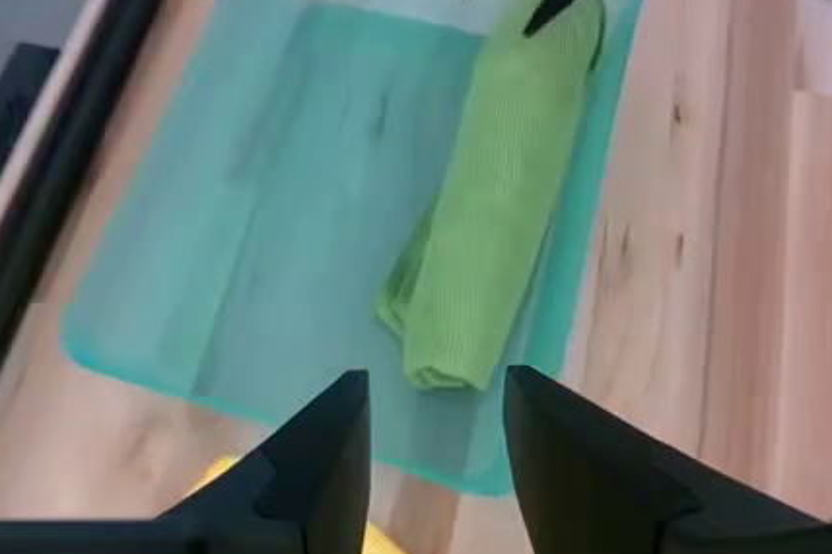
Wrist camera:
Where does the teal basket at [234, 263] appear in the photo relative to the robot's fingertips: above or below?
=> above
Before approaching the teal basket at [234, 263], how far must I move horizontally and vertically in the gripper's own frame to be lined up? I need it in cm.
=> left 8.1 centimetres, then down 4.1 centimetres
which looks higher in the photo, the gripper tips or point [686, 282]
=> point [686, 282]
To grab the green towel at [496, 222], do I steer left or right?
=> right
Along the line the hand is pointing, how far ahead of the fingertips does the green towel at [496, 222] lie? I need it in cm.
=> approximately 16.0 centimetres
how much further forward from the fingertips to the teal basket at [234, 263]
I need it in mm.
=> approximately 202 millimetres
